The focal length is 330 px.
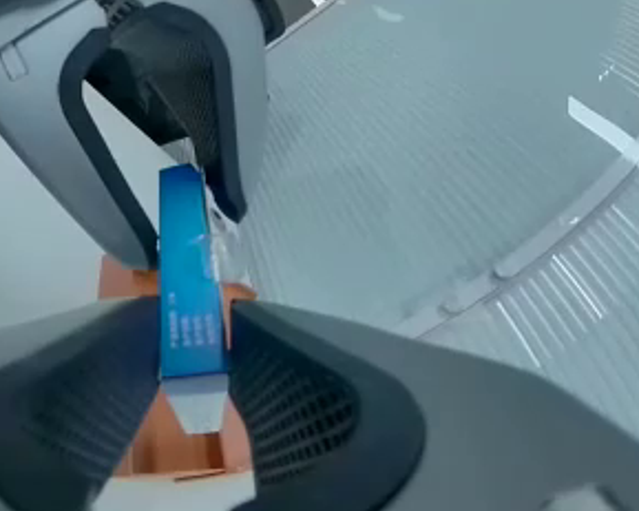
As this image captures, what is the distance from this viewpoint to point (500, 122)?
0.684 meters

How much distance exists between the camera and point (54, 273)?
0.274m

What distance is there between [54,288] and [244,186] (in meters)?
0.271

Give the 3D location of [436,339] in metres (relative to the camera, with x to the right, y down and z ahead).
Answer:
(0.193, 0.141, 0.599)

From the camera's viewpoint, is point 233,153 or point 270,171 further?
point 270,171

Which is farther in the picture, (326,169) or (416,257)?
(326,169)

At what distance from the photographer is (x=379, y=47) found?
2.977 feet

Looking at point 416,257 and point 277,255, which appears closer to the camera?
point 416,257

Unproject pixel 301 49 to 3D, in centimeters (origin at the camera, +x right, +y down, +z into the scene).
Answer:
(-2.2, -71.0, 105.0)

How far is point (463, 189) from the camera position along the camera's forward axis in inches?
26.70

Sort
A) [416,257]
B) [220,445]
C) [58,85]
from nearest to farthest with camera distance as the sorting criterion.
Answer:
[58,85]
[220,445]
[416,257]

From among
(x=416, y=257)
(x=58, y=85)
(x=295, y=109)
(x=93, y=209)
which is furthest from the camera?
(x=295, y=109)

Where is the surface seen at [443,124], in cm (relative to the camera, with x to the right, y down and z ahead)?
(29.2, -27.2, 74.4)

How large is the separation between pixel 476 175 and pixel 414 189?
0.412ft

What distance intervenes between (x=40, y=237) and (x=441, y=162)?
28.63 inches

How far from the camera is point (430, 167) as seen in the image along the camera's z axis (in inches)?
28.64

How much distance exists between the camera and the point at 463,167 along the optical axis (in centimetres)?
69.3

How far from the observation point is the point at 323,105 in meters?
0.916

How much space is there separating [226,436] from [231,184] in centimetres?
29.1

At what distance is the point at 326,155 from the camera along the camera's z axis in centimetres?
85.1

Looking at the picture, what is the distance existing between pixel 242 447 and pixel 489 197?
575 millimetres

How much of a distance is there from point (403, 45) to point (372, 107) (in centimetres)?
23.8

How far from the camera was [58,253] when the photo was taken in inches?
11.25
